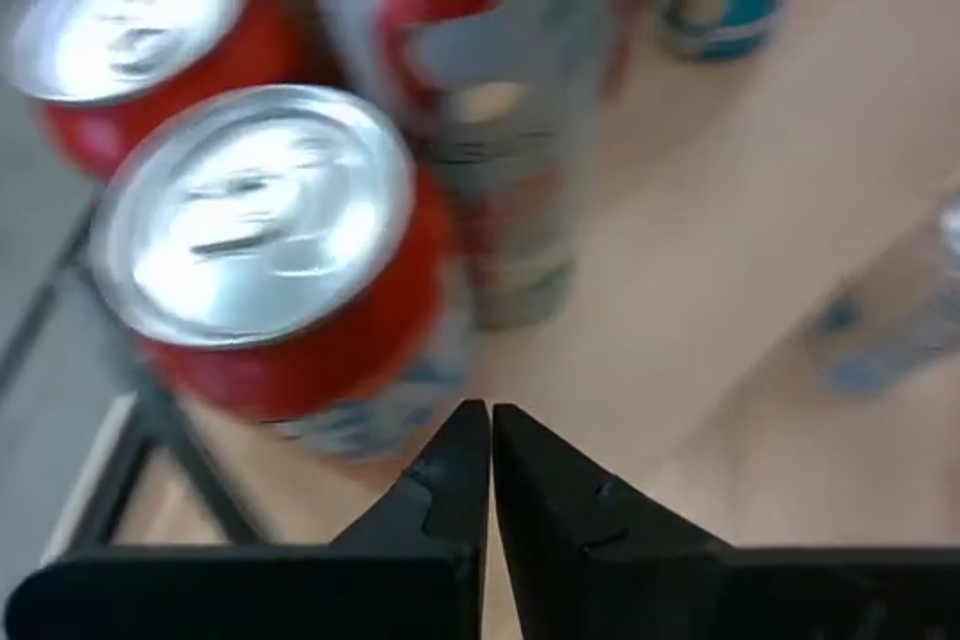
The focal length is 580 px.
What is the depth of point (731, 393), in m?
0.192
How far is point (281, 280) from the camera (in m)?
0.092
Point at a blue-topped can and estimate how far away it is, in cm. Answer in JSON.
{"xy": [719, 29], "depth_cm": 23.2}
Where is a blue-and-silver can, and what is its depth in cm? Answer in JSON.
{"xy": [916, 312], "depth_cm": 24.2}
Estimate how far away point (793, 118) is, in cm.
22.4
